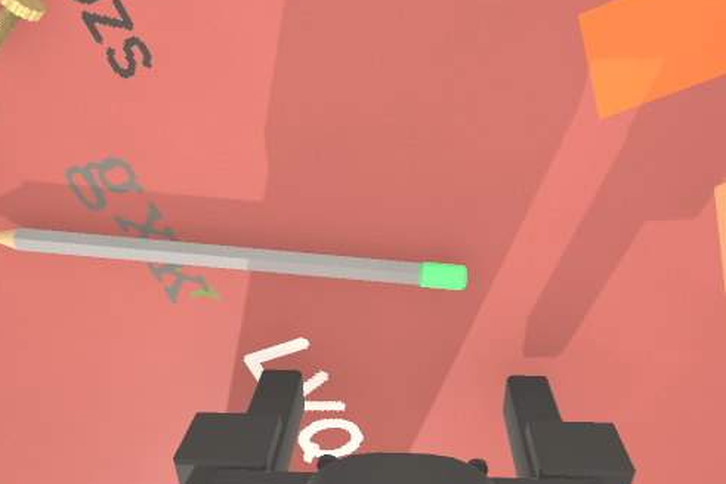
Which direction, left or right, aligns the end effector with the pencil at pixel <234, 258>? left
Aligning with the bolt at pixel <9, 15>. Lateral correction? Vertical correction? left 9.1 centimetres; up 11.0 centimetres
How far is it from the fingertips to the point at <587, 321>? 6.2 centimetres
